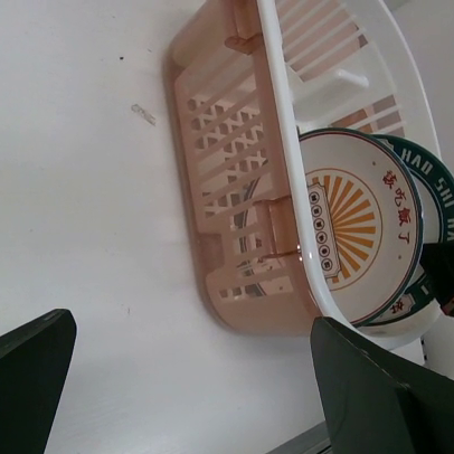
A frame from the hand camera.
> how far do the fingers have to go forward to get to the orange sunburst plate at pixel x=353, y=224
22.1 cm.
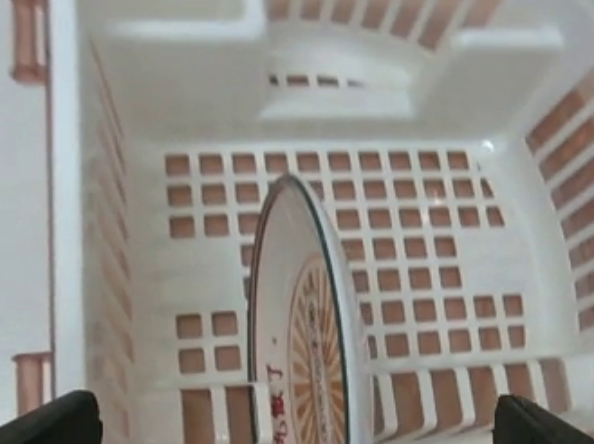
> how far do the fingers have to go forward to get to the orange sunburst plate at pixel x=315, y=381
11.8 cm.
